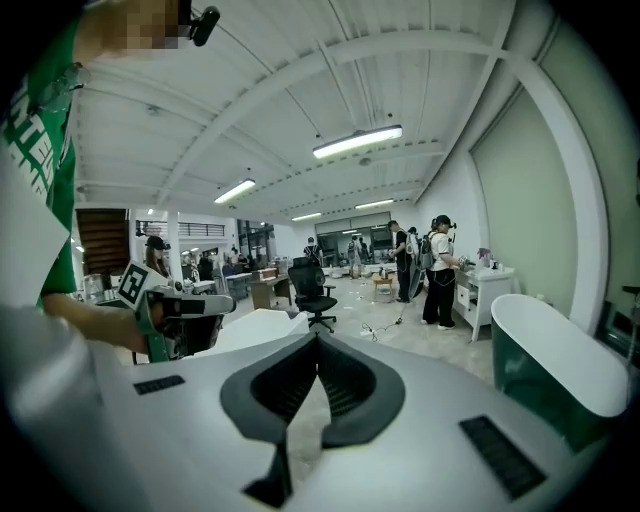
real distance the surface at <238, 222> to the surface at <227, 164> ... 3.33 metres
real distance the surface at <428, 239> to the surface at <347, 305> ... 2.05 metres
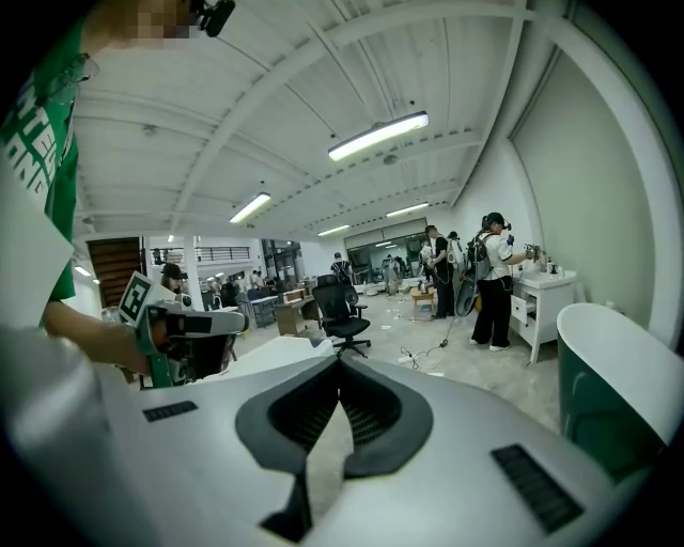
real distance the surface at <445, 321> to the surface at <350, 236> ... 3.58 metres
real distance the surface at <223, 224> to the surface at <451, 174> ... 5.72 metres
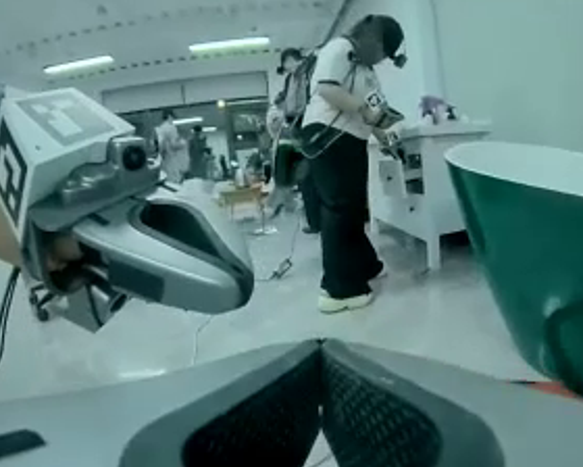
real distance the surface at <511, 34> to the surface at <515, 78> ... 0.27 metres
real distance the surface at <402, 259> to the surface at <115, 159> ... 1.88 metres
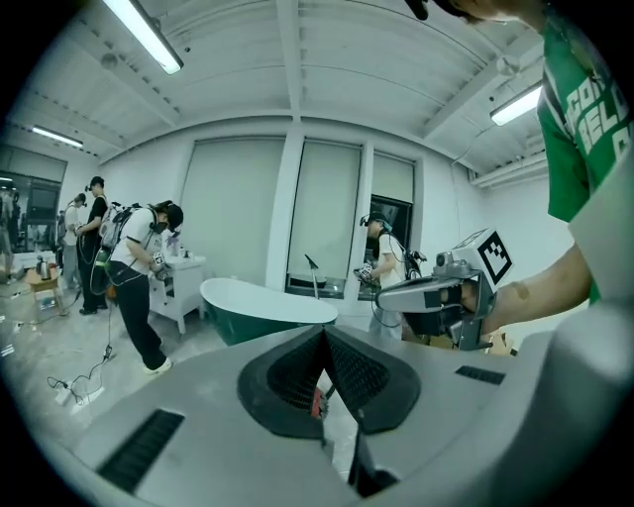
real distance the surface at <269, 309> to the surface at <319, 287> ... 0.72 metres
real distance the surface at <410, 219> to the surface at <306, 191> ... 1.51 metres
